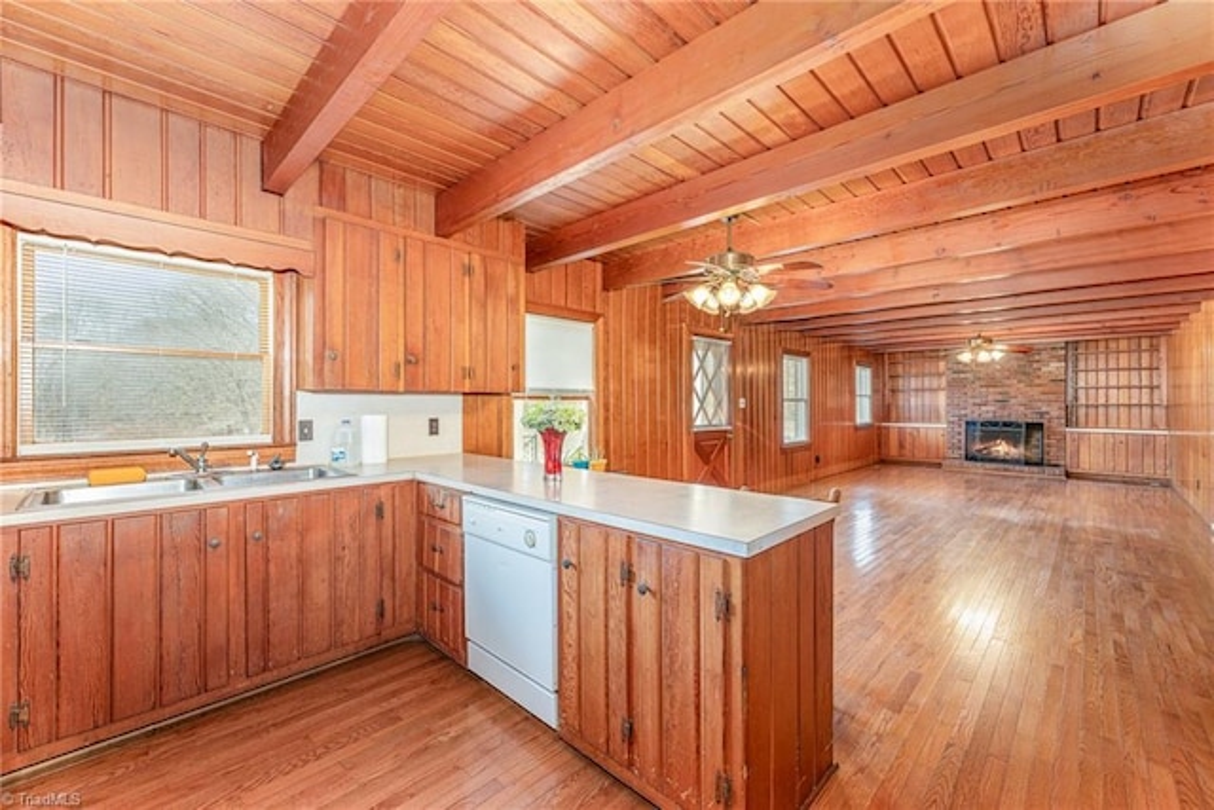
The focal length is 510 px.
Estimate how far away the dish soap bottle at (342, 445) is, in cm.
313.5
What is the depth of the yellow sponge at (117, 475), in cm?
228.7
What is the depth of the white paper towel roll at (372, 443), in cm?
314.6
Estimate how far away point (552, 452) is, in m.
2.482
